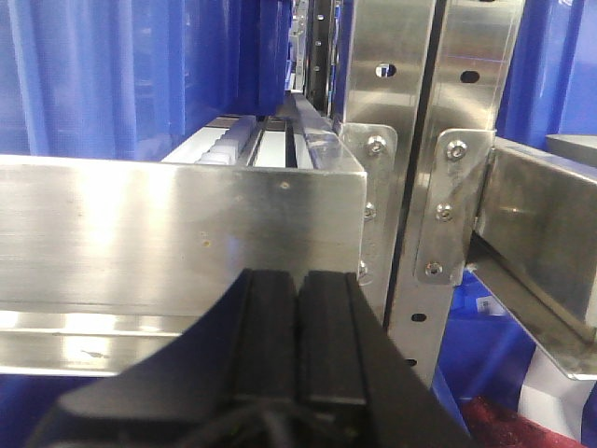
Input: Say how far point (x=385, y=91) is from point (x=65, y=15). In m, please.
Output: 0.185 m
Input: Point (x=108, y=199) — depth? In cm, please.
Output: 19.4 cm
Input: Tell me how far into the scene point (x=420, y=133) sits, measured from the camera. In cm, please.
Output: 31.7 cm
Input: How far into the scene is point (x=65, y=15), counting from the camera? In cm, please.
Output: 19.3 cm
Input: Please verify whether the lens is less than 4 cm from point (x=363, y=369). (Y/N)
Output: N
